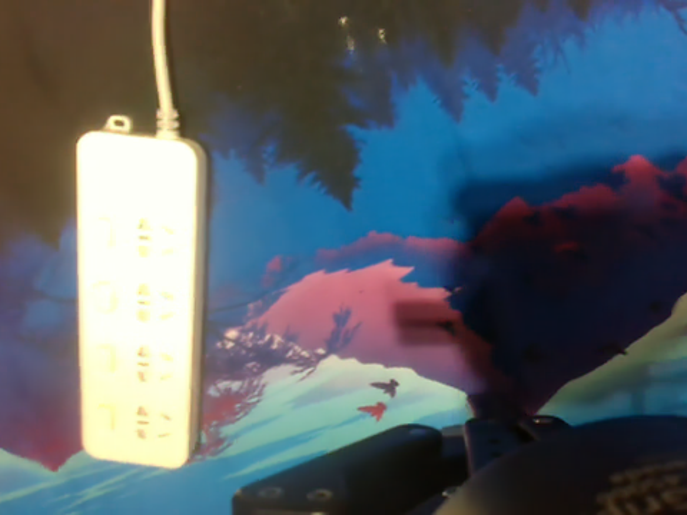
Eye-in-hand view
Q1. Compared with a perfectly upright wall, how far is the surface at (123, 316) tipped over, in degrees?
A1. 90

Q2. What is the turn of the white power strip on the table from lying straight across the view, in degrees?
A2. 85

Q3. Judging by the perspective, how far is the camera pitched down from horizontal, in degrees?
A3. 74

